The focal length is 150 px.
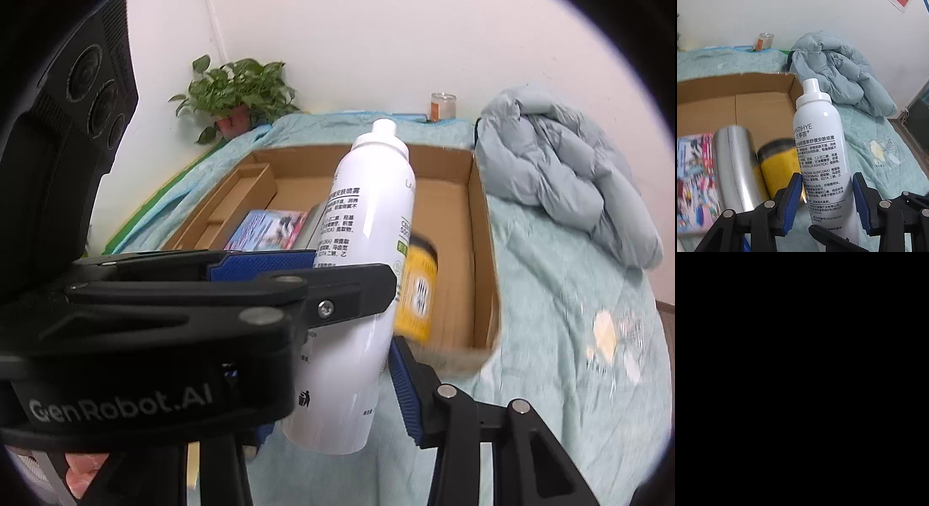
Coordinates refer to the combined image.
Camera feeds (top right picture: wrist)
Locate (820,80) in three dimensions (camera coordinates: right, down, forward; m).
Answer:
(0.055, -0.152, 0.472)

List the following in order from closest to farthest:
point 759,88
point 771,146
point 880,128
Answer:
1. point 771,146
2. point 759,88
3. point 880,128

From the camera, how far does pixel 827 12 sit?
0.675m

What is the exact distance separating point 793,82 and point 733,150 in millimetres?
294

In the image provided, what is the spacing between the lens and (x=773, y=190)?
0.682 ft

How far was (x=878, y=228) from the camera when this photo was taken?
52 mm

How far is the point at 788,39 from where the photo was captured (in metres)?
0.764

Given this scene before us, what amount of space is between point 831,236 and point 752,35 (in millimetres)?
884

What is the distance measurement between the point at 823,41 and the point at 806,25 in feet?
1.332

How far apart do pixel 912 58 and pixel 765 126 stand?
1.670 metres

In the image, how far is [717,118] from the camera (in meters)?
0.332

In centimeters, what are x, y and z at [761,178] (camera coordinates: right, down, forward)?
(-6.8, 8.1, 21.6)

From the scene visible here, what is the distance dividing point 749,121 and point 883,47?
1.210 m

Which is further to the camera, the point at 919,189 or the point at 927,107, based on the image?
the point at 927,107

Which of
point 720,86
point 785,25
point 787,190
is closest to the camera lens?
point 787,190

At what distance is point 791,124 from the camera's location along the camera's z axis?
15.29 inches

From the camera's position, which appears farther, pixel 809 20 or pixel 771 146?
pixel 809 20

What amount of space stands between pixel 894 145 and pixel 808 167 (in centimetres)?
50.3

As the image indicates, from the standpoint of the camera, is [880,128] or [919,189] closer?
[919,189]

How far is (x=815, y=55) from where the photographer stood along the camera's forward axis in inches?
18.24

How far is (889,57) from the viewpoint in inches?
42.58

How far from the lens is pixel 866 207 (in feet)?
0.221

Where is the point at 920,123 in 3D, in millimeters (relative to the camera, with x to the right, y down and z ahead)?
(1911, -85, 1838)
